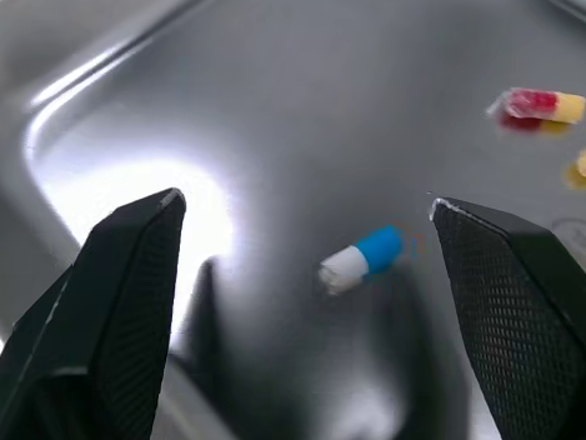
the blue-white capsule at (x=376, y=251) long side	2.2 centimetres
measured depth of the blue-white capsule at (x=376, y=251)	11.6 centimetres
